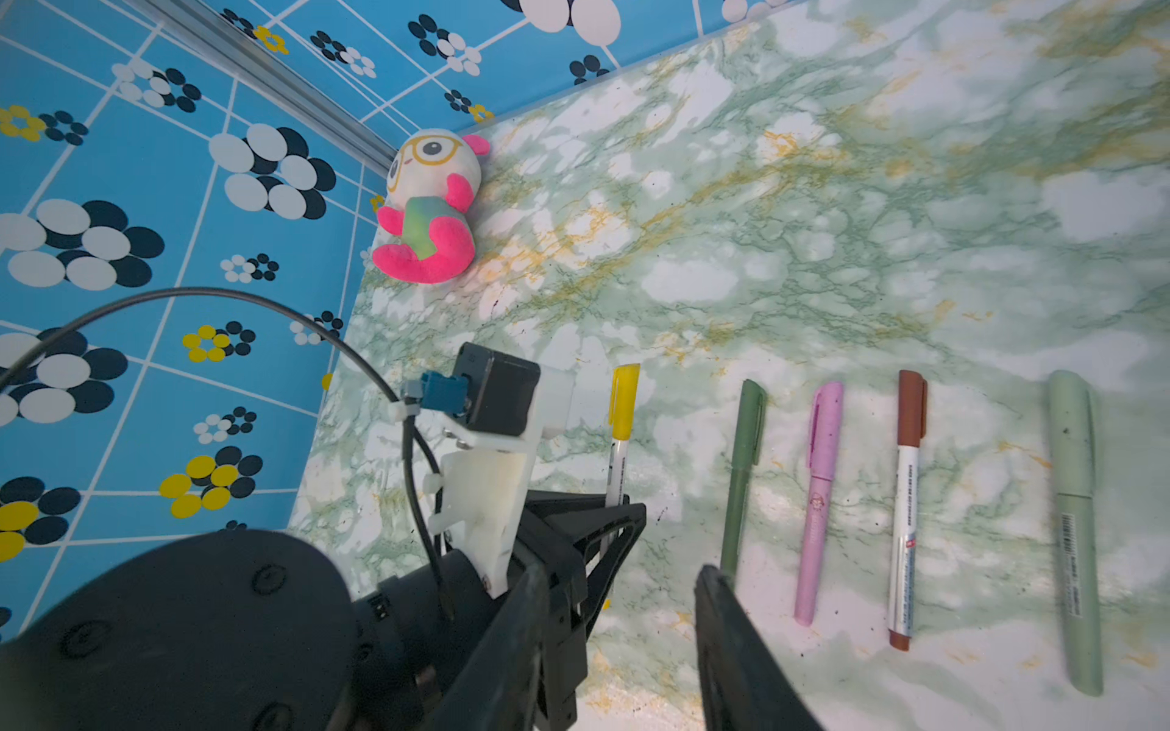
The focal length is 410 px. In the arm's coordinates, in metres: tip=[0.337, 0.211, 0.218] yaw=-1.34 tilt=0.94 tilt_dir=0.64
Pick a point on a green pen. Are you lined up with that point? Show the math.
Green pen: at (1070, 402)
Where the gripper would land if lowered straight down: (768, 546)
Offset right in the image ≈ 0.156 m
Offset up in the image ≈ 0.064 m
Image right, in the arm's axes = (cos(yaw), sin(yaw)) = (cos(-1.34), sin(-1.34)) = (0.229, -0.973)
Image up, in the arm's axes = (-sin(yaw), cos(yaw)) = (0.973, 0.229)
Move = offset right × image right + offset up × image up = 0.156 × (0.229, -0.973) + 0.064 × (0.973, 0.229) = (0.098, -0.137) m
New position = tip + move = (0.337, 0.211) + (0.098, -0.137) = (0.435, 0.074) m
Distance to move = √(0.098² + (-0.137)²) = 0.168 m
Lined up (within 0.02 m)? 0.168 ≥ 0.02, so no
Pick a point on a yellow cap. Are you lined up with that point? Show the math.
Yellow cap: at (623, 391)
Where the gripper would land if lowered straight down: (768, 546)
Offset right in the image ≈ -0.052 m
Offset up in the image ≈ 0.079 m
Image right, in the arm's axes = (cos(yaw), sin(yaw)) = (cos(-1.34), sin(-1.34)) = (0.229, -0.973)
Image up, in the arm's axes = (-sin(yaw), cos(yaw)) = (0.973, 0.229)
Move = offset right × image right + offset up × image up = -0.052 × (0.229, -0.973) + 0.079 × (0.973, 0.229) = (0.065, 0.069) m
New position = tip + move = (0.337, 0.211) + (0.065, 0.069) = (0.402, 0.280) m
Distance to move = √(0.065² + 0.069²) = 0.095 m
Lined up (within 0.02 m)? 0.095 ≥ 0.02, so no
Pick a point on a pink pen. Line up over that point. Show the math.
Pink pen: at (826, 402)
Where the gripper would land if lowered straight down: (768, 546)
Offset right in the image ≈ 0.048 m
Offset up in the image ≈ 0.079 m
Image right, in the arm's axes = (cos(yaw), sin(yaw)) = (cos(-1.34), sin(-1.34)) = (0.229, -0.973)
Image up, in the arm's axes = (-sin(yaw), cos(yaw)) = (0.973, 0.229)
Move = offset right × image right + offset up × image up = 0.048 × (0.229, -0.973) + 0.079 × (0.973, 0.229) = (0.088, -0.029) m
New position = tip + move = (0.337, 0.211) + (0.088, -0.029) = (0.425, 0.182) m
Distance to move = √(0.088² + (-0.029)²) = 0.093 m
Lined up to begin with (within 0.02 m)? 0.093 ≥ 0.02, so no
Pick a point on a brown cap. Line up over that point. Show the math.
Brown cap: at (911, 384)
Where the gripper would land if lowered straight down: (768, 546)
Offset right in the image ≈ 0.093 m
Offset up in the image ≈ 0.083 m
Image right, in the arm's axes = (cos(yaw), sin(yaw)) = (cos(-1.34), sin(-1.34)) = (0.229, -0.973)
Image up, in the arm's axes = (-sin(yaw), cos(yaw)) = (0.973, 0.229)
Move = offset right × image right + offset up × image up = 0.093 × (0.229, -0.973) + 0.083 × (0.973, 0.229) = (0.102, -0.071) m
New position = tip + move = (0.337, 0.211) + (0.102, -0.071) = (0.439, 0.140) m
Distance to move = √(0.102² + (-0.071)²) = 0.124 m
Lined up to begin with (within 0.02 m)? 0.124 ≥ 0.02, so no
